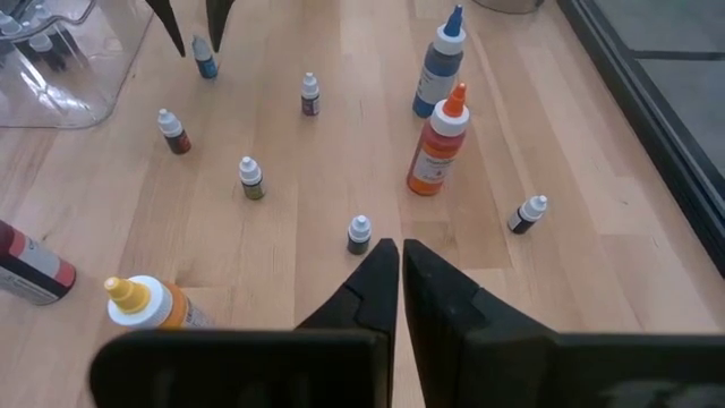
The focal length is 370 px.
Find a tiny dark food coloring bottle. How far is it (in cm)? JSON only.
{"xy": [529, 213], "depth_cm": 31.4}
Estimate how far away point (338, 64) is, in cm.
44.5
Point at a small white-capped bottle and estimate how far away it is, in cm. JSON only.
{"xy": [250, 170], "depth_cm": 30.7}
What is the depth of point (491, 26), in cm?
51.2
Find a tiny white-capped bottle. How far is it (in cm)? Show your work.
Position in the image: (310, 88)
Opposite edges: (310, 73), (310, 115)
Apparent size = 115 - 73 = 42 px
Physical size: about 4.4 cm
Depth = focal length * physical size / apparent size = 370 * 4.4 / 42 = 38.8 cm
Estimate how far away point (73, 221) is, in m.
0.310
